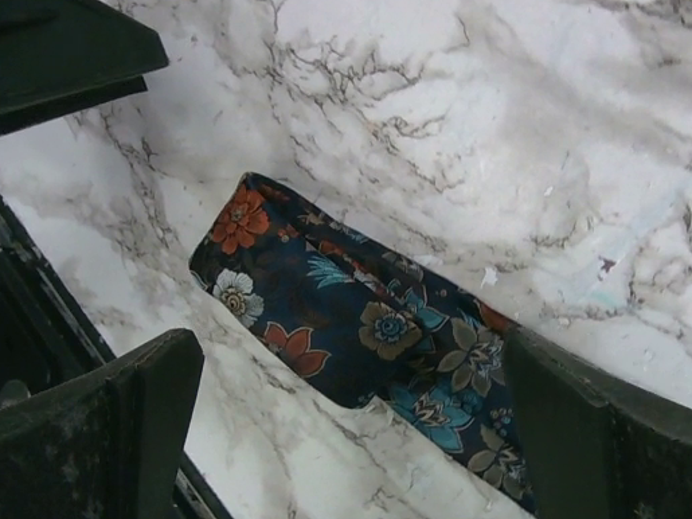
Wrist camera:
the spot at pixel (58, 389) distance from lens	10.2 cm
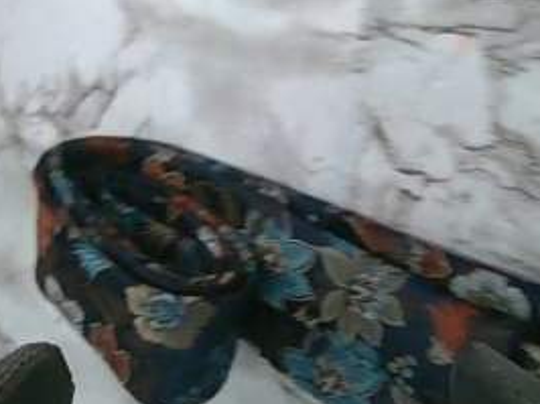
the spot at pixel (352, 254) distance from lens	23.4 cm
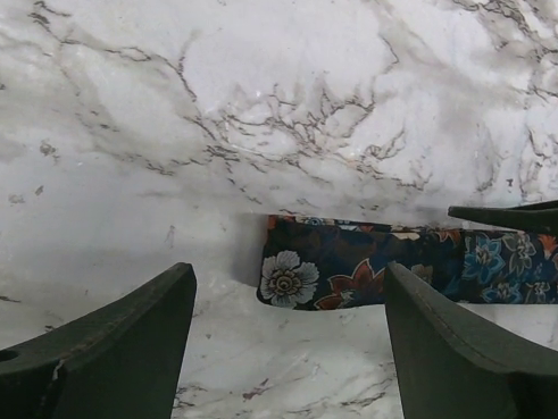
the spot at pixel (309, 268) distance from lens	17.6 cm
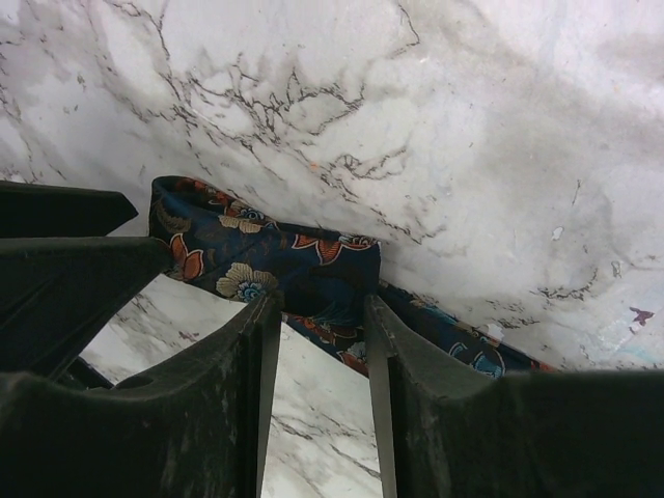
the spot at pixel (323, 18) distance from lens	14.5 cm
